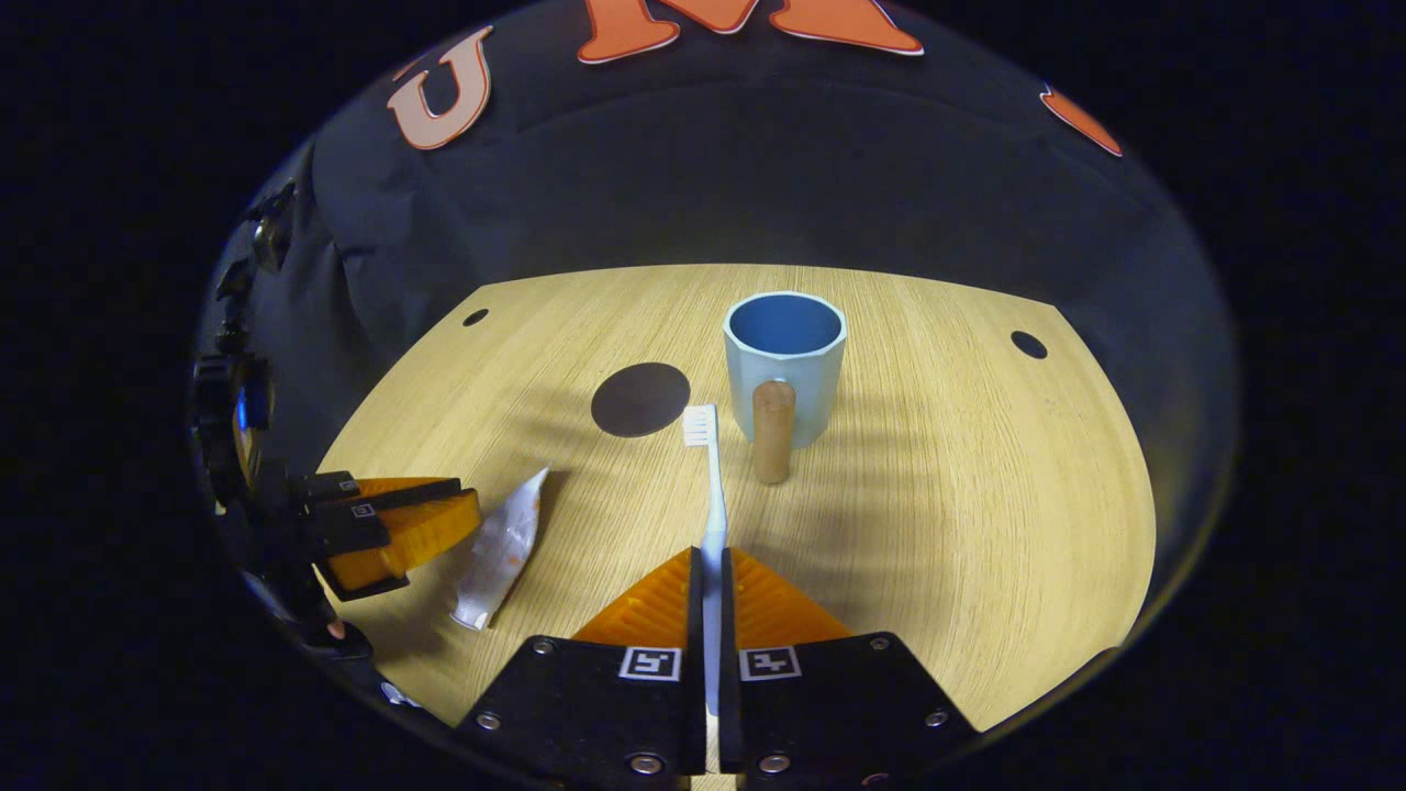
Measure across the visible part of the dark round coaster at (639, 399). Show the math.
Actual span ~ 10.4 cm
Opposite edges: (591, 416), (689, 383)
Span in pixels = sqrt((689 - 591)**2 + (416 - 383)**2) = 103 px
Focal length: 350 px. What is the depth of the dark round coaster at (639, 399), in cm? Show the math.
Depth = focal length * actual span / span in pixels = 350 * 10.4 / 103 = 35.3 cm
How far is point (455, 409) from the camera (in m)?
0.388
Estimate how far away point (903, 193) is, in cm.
32.0
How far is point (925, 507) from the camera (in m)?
0.220
